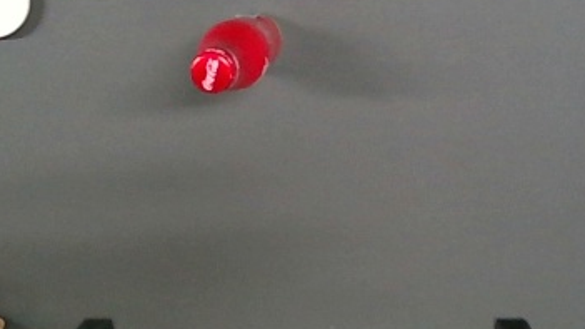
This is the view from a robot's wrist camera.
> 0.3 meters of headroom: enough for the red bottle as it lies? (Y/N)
Y
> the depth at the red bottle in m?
0.431
